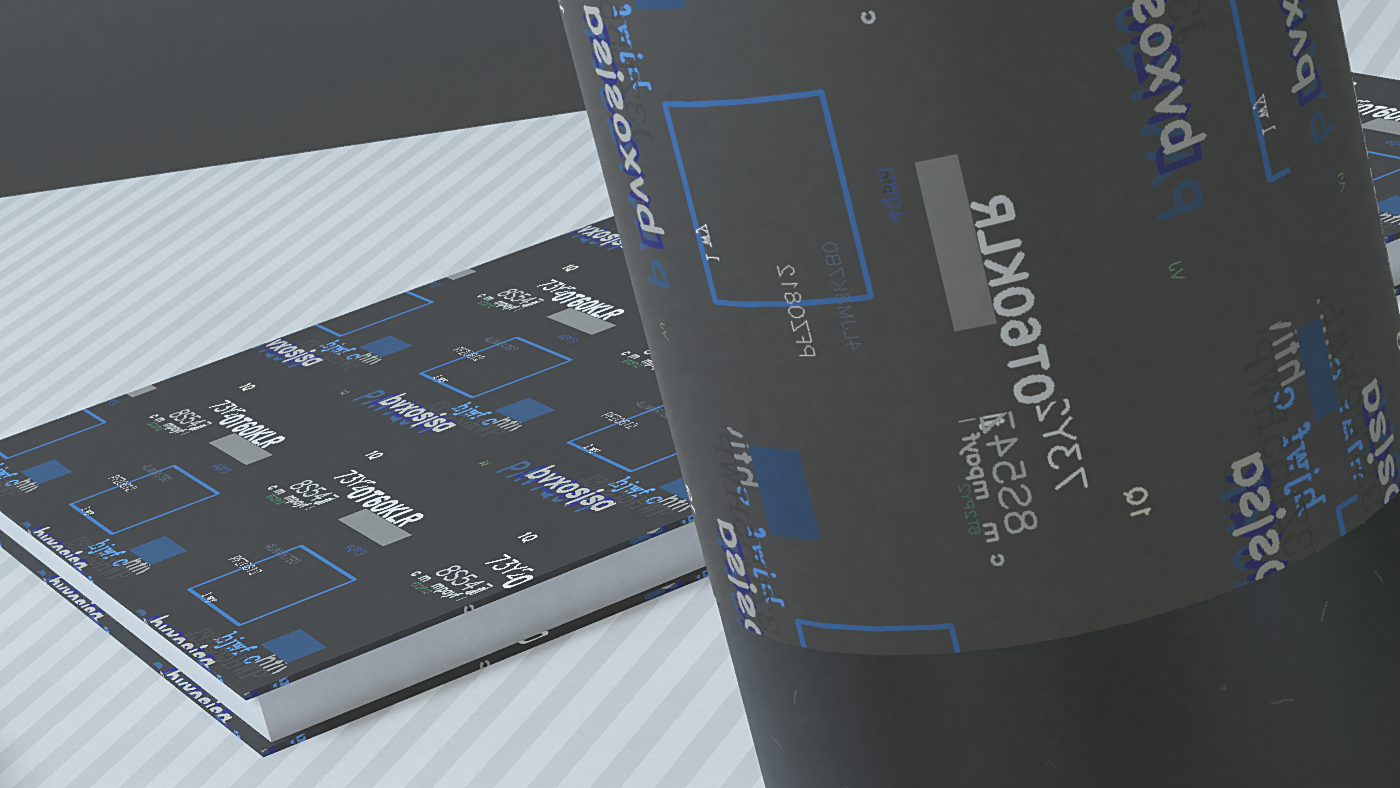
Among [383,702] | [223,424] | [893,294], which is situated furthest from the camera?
[223,424]

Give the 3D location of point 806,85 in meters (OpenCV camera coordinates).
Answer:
(0.010, -0.028, 0.348)

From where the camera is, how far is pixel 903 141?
347 millimetres

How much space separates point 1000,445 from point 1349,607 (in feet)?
0.136

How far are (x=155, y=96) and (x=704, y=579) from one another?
45.4cm

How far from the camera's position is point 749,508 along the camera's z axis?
37.4 centimetres

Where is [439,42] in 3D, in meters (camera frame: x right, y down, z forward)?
(-0.063, -0.084, 0.905)

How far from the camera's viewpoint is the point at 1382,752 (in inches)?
14.77

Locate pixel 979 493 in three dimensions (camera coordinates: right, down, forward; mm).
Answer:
(27, 9, 358)

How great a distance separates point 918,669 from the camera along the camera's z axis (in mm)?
367

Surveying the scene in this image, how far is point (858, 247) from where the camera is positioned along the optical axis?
0.352 metres

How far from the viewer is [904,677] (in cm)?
36.8

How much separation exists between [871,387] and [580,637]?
159mm

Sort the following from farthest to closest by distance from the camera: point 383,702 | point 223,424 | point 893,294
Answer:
point 223,424 → point 383,702 → point 893,294

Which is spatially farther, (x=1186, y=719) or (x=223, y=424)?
(x=223, y=424)

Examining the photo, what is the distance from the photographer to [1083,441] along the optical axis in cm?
35.5

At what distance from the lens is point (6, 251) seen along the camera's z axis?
0.821m

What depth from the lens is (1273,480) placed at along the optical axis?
0.362 metres

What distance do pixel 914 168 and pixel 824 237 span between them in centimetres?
1.1

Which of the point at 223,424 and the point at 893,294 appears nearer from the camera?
the point at 893,294

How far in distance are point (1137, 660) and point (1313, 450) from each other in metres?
0.027

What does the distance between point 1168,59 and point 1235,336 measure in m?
0.028
